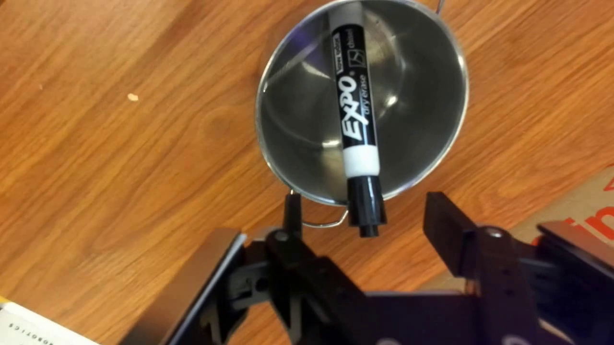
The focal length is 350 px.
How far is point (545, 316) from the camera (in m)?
0.12
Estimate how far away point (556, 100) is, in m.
0.24
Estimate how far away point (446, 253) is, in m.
0.14
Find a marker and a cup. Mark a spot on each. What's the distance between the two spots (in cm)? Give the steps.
Marker: pixel (359, 139), depth ~ 17.8 cm
Cup: pixel (414, 54), depth ~ 19.3 cm
Difference across the image ~ 5.8 cm
Depth difference = 19.3 - 17.8 = 1.5 cm
Distance = sqrt(difference across the image**2 + depth difference**2) = sqrt(5.8**2 + 1.5**2) = 6.0 cm
